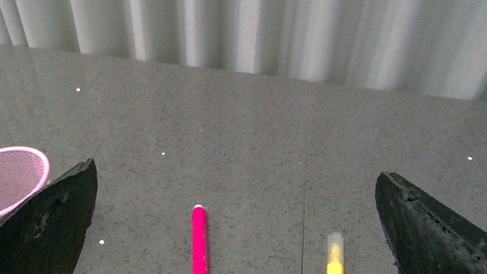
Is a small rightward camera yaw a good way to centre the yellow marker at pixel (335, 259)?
yes

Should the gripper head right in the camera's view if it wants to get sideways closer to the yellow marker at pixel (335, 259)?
yes

